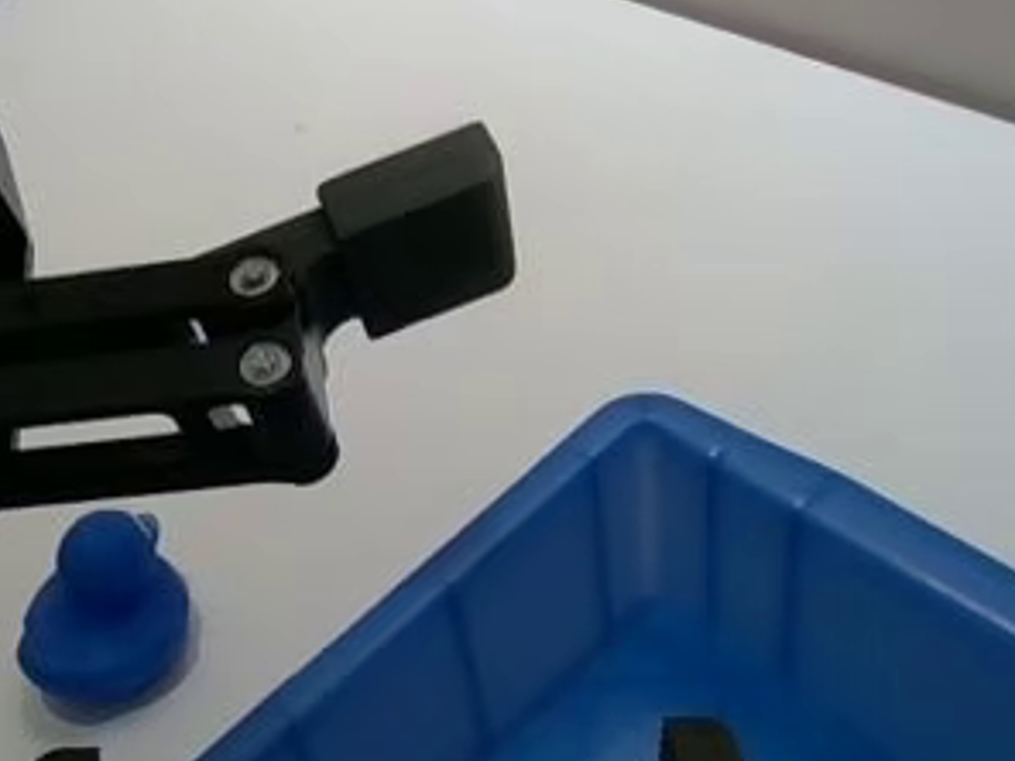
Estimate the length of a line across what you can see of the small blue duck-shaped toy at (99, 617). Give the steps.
Real size ≈ 4.6 cm
Edges: (25, 617), (193, 617)
Size in pixels = 193 - 25 = 168 px
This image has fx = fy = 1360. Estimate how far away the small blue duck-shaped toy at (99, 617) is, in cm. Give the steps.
Distance = focal length * real size / size in pixels = 1360 * 4.6 / 168 = 37.2 cm
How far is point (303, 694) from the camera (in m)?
0.285
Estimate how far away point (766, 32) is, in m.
0.546
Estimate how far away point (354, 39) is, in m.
0.589
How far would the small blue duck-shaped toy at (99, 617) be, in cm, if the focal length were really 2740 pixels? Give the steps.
Distance = focal length * real size / size in pixels = 2740 * 4.6 / 168 = 75.0 cm
